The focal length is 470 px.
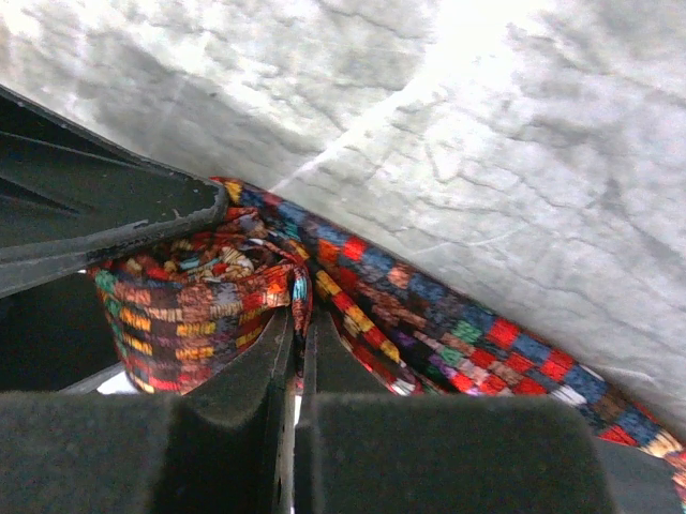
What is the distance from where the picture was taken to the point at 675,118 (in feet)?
0.233

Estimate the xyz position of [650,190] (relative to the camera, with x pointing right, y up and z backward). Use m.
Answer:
(0.052, 0.011, -0.080)

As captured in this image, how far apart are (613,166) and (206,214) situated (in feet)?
0.322

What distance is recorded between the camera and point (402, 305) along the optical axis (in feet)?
0.426

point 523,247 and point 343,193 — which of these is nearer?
point 523,247

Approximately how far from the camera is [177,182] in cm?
13.3

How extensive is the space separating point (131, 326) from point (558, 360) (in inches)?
4.41

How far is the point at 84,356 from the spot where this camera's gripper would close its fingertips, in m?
0.086

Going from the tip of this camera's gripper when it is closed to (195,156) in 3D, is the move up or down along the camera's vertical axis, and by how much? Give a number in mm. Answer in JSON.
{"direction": "up", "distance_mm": 51}

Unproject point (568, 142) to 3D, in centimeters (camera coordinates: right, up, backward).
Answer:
(3.9, 2.0, -8.2)

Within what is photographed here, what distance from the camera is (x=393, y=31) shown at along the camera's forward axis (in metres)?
0.085

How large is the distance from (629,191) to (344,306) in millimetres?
76

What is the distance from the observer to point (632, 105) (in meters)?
0.073

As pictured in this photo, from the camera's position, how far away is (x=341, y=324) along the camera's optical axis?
0.448 ft

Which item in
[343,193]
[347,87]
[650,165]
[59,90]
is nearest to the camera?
[650,165]

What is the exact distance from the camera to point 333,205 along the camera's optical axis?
0.128m

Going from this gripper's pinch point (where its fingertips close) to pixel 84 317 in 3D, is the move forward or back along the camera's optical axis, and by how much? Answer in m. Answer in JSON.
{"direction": "forward", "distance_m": 0.024}

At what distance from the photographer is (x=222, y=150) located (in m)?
0.139

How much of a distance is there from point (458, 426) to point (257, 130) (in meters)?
0.108

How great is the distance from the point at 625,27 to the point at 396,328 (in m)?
0.090

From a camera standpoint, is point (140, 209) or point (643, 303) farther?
point (140, 209)

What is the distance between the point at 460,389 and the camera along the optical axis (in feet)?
0.434

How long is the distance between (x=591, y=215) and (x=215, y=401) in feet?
0.246

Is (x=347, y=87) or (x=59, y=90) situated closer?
(x=347, y=87)

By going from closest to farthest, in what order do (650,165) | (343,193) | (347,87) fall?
(650,165) < (347,87) < (343,193)

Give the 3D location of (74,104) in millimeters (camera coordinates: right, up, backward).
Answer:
(-103, 59, -173)

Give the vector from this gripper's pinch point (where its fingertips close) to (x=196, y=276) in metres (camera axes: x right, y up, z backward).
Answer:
(-0.028, 0.013, 0.024)
